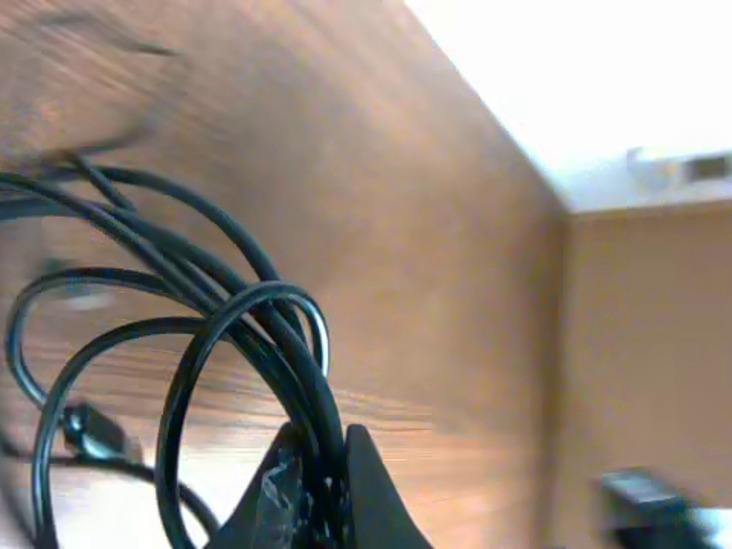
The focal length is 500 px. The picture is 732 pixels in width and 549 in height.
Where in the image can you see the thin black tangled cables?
(284, 362)

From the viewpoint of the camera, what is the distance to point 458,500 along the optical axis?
578mm

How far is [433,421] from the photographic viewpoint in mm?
531

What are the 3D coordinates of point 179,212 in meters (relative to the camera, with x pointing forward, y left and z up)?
(0.287, 0.111, 0.037)

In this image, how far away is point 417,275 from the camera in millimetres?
506

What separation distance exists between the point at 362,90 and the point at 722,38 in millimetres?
373

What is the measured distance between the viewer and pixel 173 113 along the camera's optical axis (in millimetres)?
284

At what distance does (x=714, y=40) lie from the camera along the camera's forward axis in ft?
1.69

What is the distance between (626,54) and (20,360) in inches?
24.21

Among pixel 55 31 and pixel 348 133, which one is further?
pixel 348 133

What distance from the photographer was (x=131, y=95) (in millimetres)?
264

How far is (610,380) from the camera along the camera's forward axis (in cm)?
88.7

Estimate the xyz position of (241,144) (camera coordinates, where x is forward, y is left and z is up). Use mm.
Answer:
(326, 83, 87)

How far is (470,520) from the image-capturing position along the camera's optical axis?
1.993 feet

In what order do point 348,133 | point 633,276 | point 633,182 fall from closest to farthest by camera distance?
point 348,133 < point 633,182 < point 633,276

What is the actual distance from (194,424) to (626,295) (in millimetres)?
836

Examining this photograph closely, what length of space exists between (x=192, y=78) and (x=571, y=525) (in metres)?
0.91

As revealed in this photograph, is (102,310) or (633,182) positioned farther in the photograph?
(633,182)
